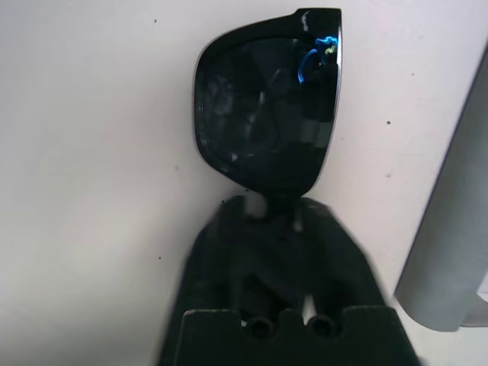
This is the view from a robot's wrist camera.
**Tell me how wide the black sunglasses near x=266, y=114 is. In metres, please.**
0.052 metres.

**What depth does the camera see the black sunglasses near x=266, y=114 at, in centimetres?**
11.0 centimetres.

